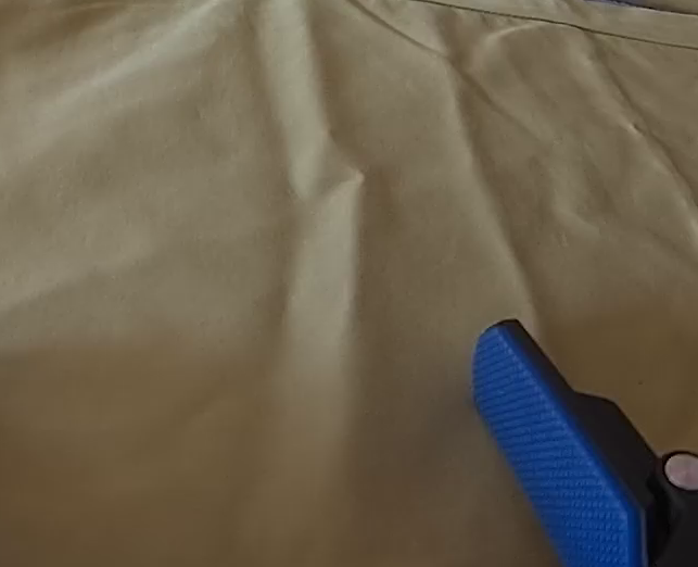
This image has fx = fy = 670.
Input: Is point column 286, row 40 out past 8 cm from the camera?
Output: Yep
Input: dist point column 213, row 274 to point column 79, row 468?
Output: Roughly 4.7 cm in a straight line.
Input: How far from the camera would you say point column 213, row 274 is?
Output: The depth is 12.8 cm.
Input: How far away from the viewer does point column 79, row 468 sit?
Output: Point column 79, row 468 sits about 9.8 cm away.
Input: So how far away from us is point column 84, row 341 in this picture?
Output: Looks like 11.3 cm.
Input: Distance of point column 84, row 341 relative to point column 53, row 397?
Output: Best guess: 1.3 cm.
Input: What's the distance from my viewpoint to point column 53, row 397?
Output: 10.5 cm from the camera.
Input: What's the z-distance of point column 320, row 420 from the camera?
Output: Depth: 11.2 cm.
